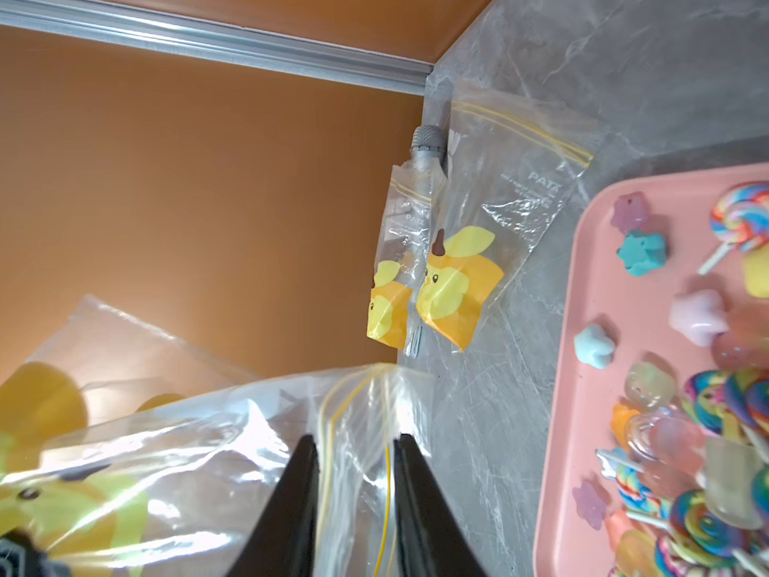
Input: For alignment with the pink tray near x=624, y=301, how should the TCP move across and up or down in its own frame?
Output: 15.5 cm right; 3.1 cm down.
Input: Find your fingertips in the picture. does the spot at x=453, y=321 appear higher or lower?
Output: Higher.
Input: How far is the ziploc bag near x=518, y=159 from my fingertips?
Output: Approximately 25.6 cm.
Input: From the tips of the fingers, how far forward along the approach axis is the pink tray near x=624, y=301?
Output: Approximately 11.2 cm.
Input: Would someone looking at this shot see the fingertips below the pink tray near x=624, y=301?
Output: Yes.
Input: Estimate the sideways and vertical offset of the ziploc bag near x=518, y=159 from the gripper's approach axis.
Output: 12.6 cm right; 2.0 cm up.
